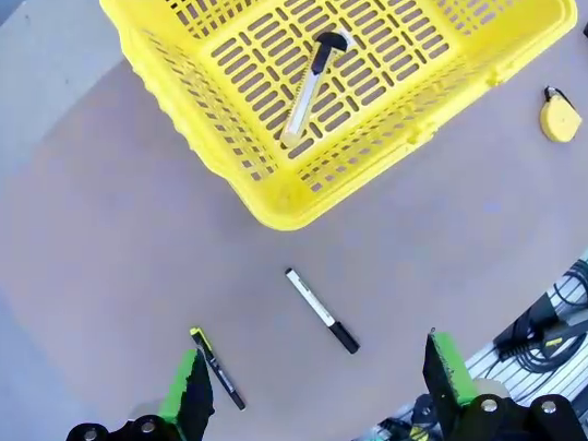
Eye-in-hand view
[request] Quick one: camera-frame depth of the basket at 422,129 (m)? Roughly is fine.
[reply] Roughly 0.26 m
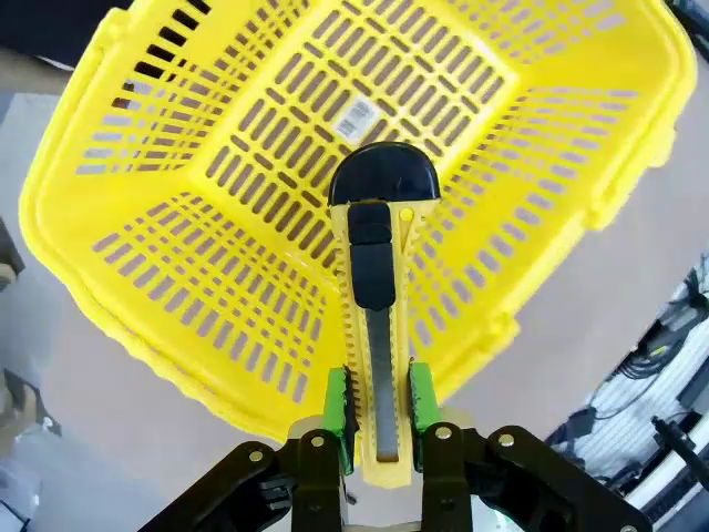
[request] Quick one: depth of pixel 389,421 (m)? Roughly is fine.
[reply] Roughly 0.14 m
